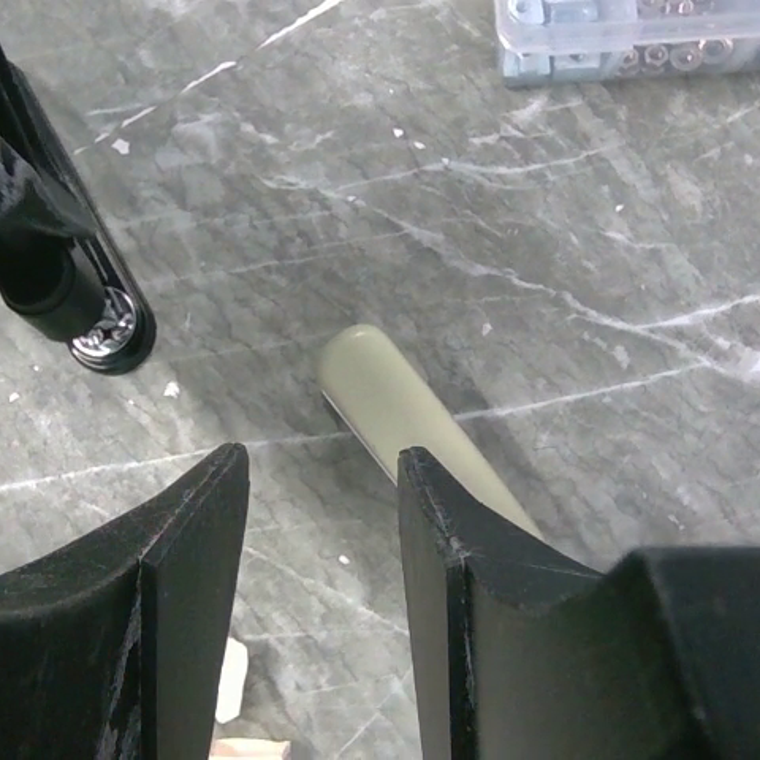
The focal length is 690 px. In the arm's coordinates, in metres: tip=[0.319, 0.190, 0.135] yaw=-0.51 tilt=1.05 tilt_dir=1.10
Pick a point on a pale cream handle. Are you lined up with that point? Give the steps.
Pale cream handle: at (409, 420)
Spot straight below the gripper: (357, 480)
Offset right in the picture ≈ 0.021 m
Offset up in the picture ≈ 0.018 m
Picture right, in the arm's axes = (cos(yaw), sin(yaw)) = (cos(-0.51), sin(-0.51)) = (0.873, -0.488)
Picture up, in the arm's axes = (-sin(yaw), cos(yaw)) = (0.488, 0.873)
Move = offset right × picture right + offset up × picture up = 0.021 × (0.873, -0.488) + 0.018 × (0.488, 0.873) = (0.027, 0.005) m
Target = tip + move = (0.319, 0.190) + (0.027, 0.005) = (0.346, 0.195) m
Length of the move = √(0.027² + 0.005²) = 0.027 m
Lined up (within 0.02 m)? 0.027 ≥ 0.02, so no
